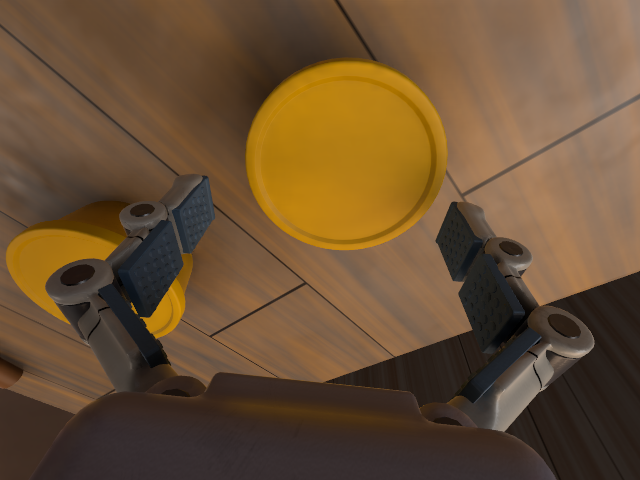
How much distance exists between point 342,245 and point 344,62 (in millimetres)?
89

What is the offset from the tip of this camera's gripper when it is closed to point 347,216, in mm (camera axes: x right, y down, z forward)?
(11, 2, 20)

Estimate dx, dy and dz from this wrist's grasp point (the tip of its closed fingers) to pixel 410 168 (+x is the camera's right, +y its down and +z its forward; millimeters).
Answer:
(39, -19, 1)

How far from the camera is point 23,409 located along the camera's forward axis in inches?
62.54

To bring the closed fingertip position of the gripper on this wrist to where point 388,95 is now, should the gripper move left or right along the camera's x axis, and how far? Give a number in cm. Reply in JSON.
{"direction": "right", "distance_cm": 2.4}

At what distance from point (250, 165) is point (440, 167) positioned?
88mm

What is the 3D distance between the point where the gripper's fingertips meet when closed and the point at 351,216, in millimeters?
24

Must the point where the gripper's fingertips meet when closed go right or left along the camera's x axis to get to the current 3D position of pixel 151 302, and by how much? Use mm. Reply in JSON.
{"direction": "left", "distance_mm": 58}

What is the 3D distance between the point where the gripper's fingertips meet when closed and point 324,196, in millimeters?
16

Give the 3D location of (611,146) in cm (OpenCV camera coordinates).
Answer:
(16.9, -5.4, 17.5)

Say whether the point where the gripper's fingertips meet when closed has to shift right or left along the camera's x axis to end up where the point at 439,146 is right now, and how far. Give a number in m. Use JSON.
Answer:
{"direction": "right", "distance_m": 0.049}

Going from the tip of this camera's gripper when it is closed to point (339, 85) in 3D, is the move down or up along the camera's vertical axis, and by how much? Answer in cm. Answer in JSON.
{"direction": "up", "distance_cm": 4.7}

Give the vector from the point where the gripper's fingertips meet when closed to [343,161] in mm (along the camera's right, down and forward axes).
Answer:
(7, -22, 1)

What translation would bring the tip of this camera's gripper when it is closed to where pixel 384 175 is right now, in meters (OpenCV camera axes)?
(0.027, -0.016, 0.004)

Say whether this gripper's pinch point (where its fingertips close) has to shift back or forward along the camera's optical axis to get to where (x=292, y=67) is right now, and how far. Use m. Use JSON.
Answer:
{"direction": "forward", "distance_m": 0.021}

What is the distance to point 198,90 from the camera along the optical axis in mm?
171

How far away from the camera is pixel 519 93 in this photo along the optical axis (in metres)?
0.16

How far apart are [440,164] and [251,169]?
0.287 ft

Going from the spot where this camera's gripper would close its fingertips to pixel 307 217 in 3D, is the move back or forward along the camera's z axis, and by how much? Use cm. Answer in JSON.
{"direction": "forward", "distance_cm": 2.2}

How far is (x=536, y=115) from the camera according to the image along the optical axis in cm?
16.7
